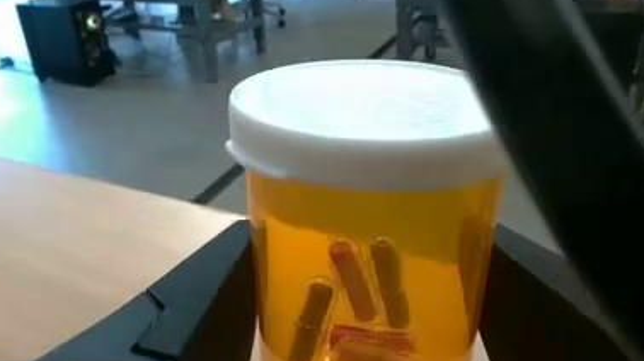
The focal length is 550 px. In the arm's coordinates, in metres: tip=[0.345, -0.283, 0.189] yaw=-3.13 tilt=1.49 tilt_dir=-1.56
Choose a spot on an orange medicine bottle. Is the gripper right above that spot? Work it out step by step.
Orange medicine bottle: at (368, 276)
Where the gripper would land: (377, 246)
Gap right in the image: about -0.003 m
Gap up in the image: about -0.028 m
Image right, in the arm's axes = (cos(yaw), sin(yaw)) = (cos(-3.13), sin(-3.13)) = (-1.000, -0.012)
Image up, in the arm's axes = (-sin(yaw), cos(yaw)) = (0.012, -1.000)
Move = gap right * image right + gap up * image up = -0.003 * (-1.000, -0.012) + (-0.028) * (0.012, -1.000) = (0.003, 0.028) m
Target = tip + move = (0.345, -0.283) + (0.003, 0.028) = (0.348, -0.255) m
Distance to move = sqrt(0.003^2 + 0.028^2) = 0.028 m
Lined up (within 0.02 m)? 0.028 >= 0.02, so no
